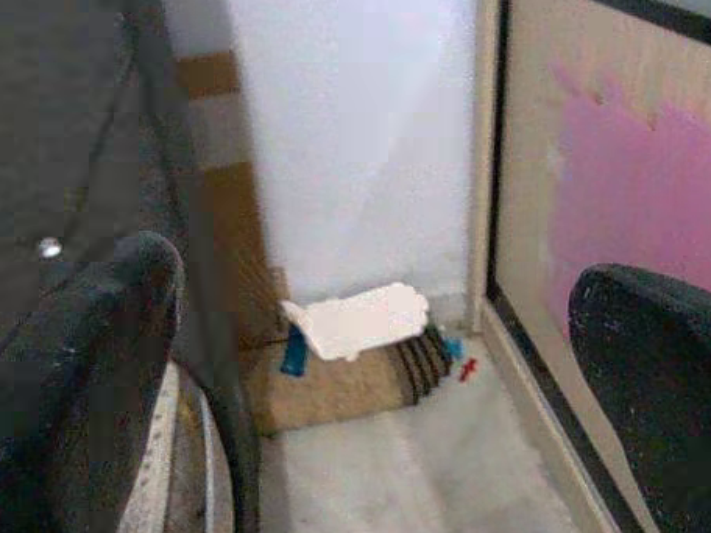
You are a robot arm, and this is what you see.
From where this photo was taken, how far away is the sliding wardrobe door at column 666, row 175? [centimeters]
61.2
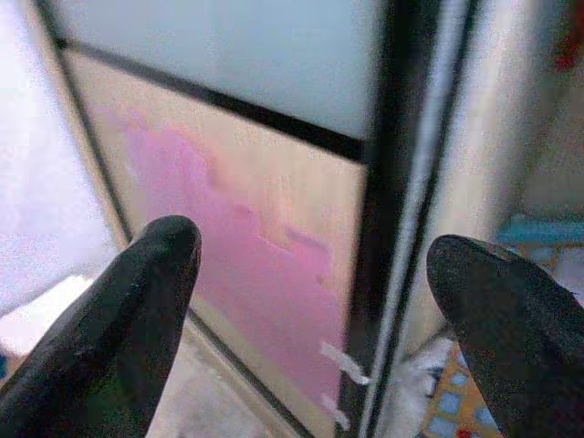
From where this photo was taken, how far away is the spot at pixel column 415, row 350? [centimeters]
58.5
